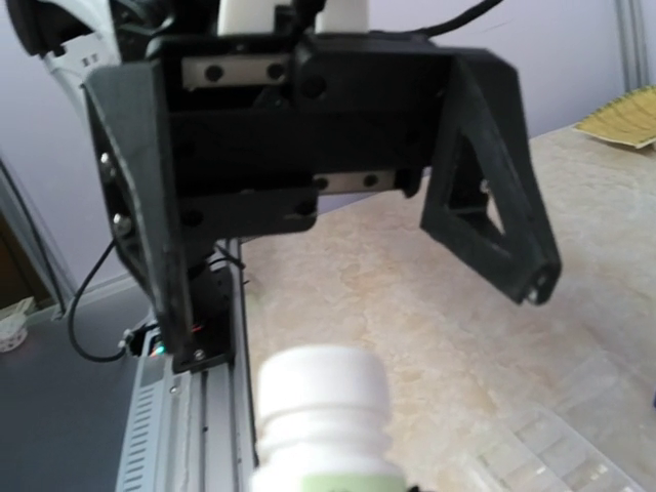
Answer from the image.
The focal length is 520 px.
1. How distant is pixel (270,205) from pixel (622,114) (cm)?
~73.7 cm
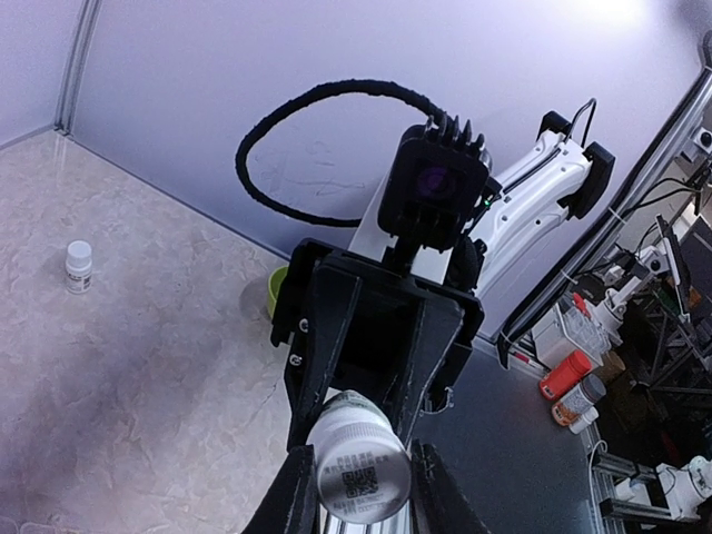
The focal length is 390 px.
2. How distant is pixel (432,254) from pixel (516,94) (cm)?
~47.6 cm
